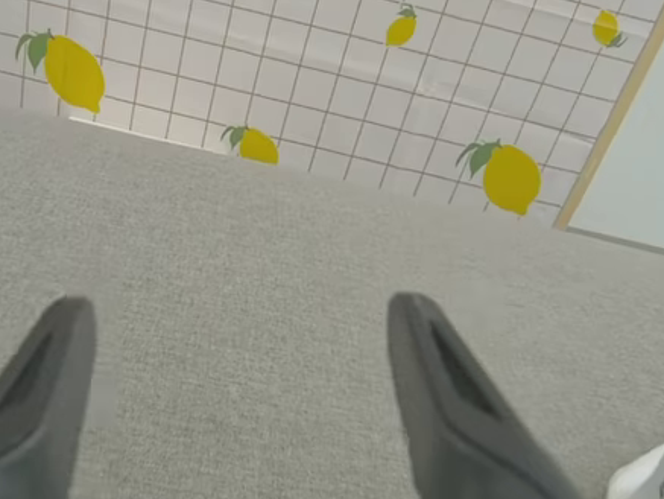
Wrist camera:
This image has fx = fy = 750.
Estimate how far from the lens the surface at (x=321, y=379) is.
29.5 cm

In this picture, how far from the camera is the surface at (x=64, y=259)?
31.5 cm

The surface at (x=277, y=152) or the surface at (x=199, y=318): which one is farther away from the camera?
the surface at (x=277, y=152)

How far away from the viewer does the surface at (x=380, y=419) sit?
28.5 cm

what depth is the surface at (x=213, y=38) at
92.0 cm

